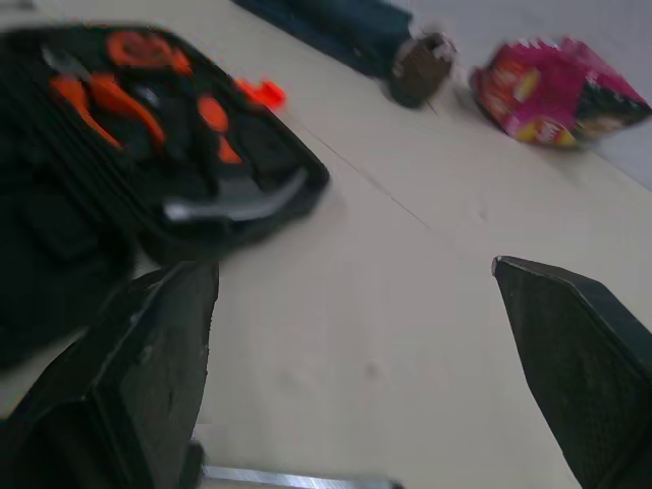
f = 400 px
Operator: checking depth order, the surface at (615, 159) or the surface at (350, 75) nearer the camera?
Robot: Looks like the surface at (350, 75).
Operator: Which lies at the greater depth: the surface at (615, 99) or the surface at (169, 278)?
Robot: I'd go with the surface at (615, 99).
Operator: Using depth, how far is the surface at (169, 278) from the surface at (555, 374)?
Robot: That's roughly 0.074 meters.
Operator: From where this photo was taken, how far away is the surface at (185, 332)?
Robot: About 0.077 meters.
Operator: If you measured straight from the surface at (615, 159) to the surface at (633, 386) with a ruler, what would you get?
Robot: Looks like 0.680 meters.
